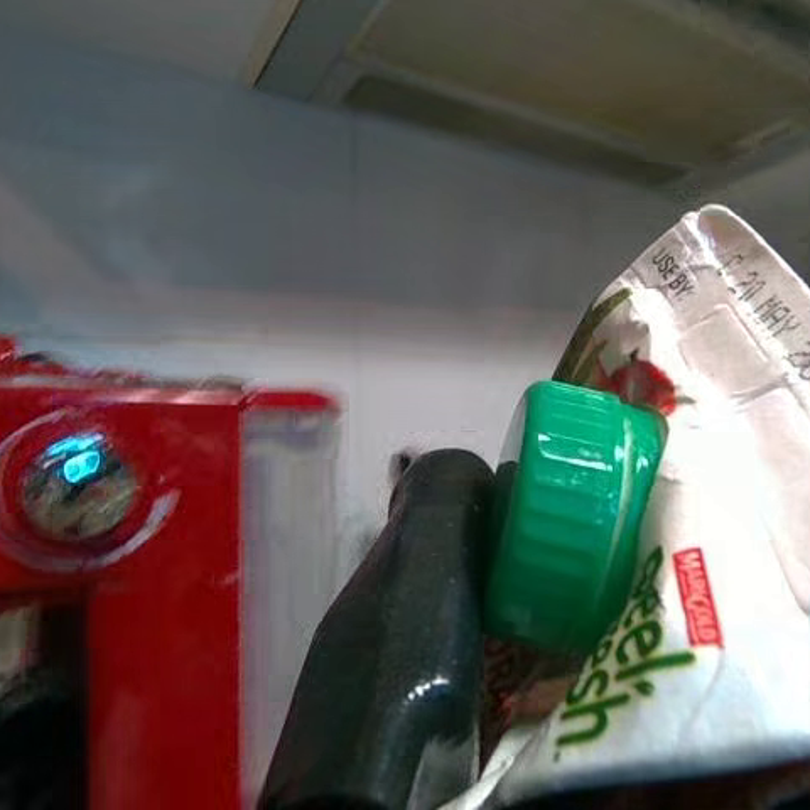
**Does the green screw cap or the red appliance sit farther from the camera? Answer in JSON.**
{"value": "red appliance"}

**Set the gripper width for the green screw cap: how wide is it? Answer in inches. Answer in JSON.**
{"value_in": 0.6}

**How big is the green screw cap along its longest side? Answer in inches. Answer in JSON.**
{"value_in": 1.0}

